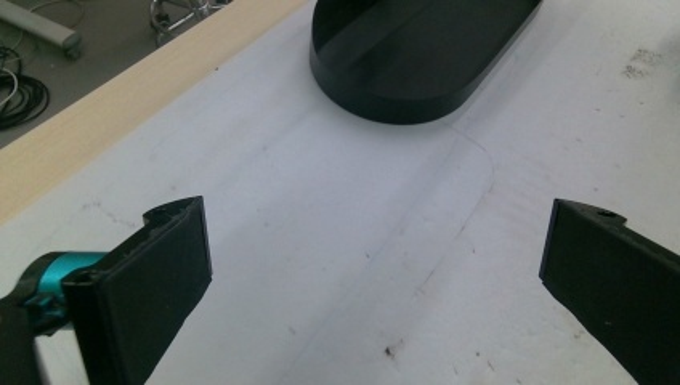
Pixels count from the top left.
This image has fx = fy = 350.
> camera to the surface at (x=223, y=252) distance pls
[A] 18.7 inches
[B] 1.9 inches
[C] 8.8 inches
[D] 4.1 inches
[C] 8.8 inches
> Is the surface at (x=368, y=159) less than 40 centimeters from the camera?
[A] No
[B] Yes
[B] Yes
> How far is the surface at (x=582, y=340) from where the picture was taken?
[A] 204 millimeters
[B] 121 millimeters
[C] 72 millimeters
[A] 204 millimeters
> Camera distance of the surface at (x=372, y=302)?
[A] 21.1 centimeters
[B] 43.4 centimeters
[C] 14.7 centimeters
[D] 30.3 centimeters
[A] 21.1 centimeters
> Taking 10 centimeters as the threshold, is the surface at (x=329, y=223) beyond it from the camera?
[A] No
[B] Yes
[B] Yes
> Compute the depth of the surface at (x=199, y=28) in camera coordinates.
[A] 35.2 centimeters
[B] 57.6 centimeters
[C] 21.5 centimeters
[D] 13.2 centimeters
[A] 35.2 centimeters
